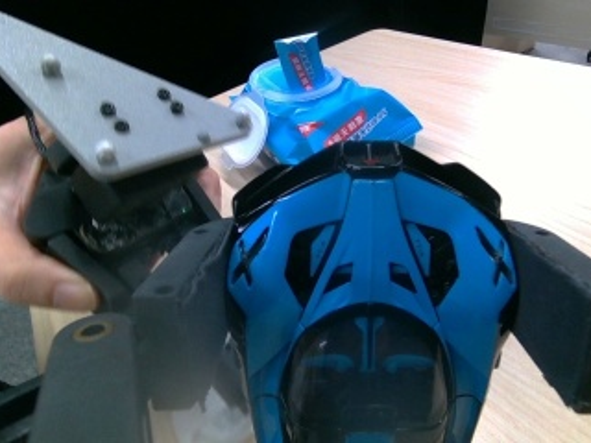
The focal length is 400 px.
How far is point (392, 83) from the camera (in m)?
0.51
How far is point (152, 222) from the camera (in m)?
0.17
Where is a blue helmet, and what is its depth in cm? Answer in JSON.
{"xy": [372, 283], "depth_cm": 7.3}
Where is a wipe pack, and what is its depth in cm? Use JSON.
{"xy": [309, 106], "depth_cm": 34.5}
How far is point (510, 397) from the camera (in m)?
0.20
